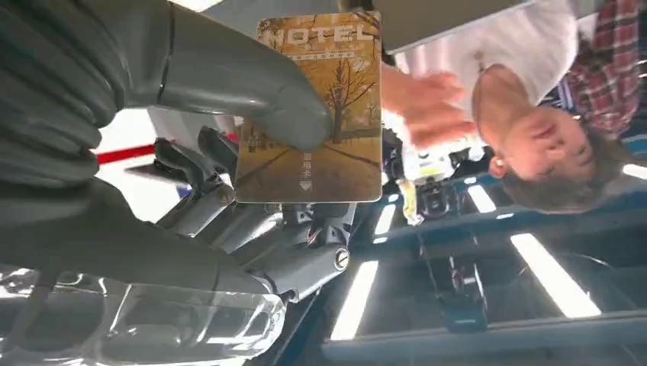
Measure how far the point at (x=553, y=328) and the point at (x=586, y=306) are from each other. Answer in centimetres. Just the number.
26.5
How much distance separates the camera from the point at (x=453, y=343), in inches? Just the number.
77.2
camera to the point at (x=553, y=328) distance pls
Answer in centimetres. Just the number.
176.0
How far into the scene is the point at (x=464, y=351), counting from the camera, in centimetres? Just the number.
194.7
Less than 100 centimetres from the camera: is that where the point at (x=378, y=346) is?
No.
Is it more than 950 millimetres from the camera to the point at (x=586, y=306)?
Yes.
